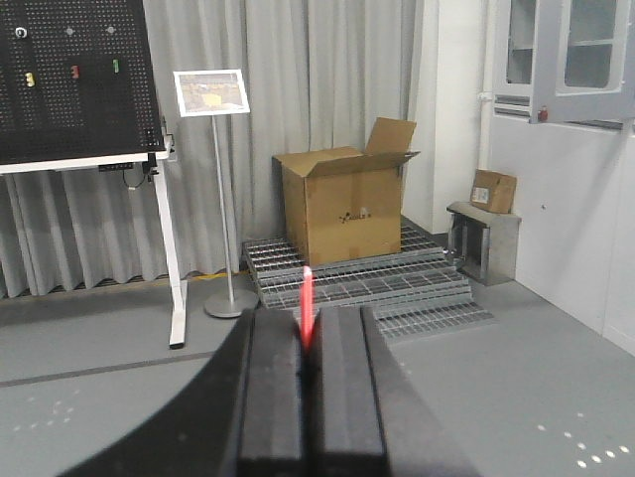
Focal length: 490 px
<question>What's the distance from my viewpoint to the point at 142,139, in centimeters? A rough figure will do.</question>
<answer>187 cm</answer>
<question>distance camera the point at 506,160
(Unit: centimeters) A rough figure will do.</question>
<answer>253 cm</answer>
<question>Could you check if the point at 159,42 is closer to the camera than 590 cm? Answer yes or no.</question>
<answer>Yes</answer>
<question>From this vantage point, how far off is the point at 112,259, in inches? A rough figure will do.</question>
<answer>102 in</answer>
